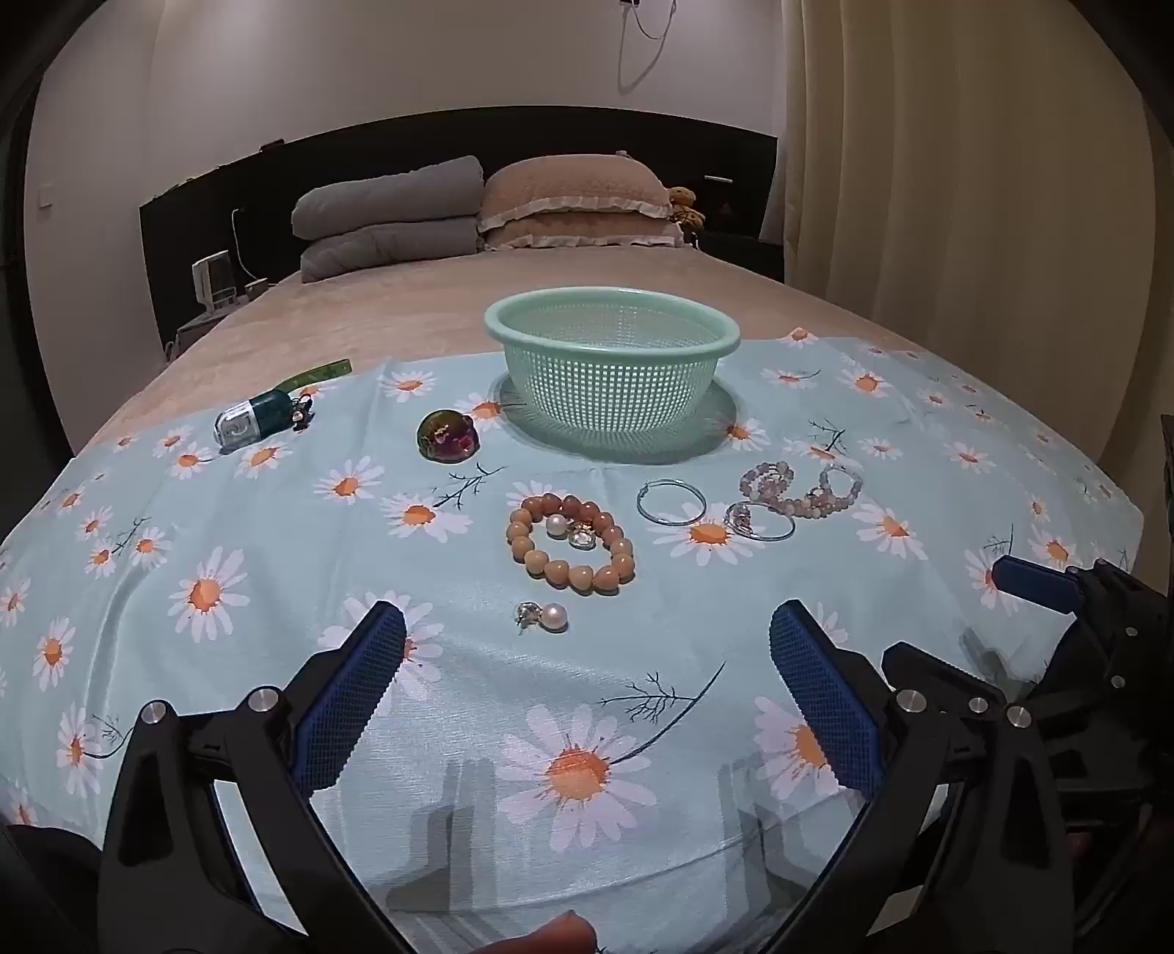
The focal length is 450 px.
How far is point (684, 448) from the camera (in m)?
0.333
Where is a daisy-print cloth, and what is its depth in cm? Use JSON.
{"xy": [629, 770], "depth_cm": 14.9}
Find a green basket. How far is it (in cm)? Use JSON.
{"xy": [601, 359], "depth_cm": 27.3}
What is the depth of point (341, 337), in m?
0.564
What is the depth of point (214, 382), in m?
0.478
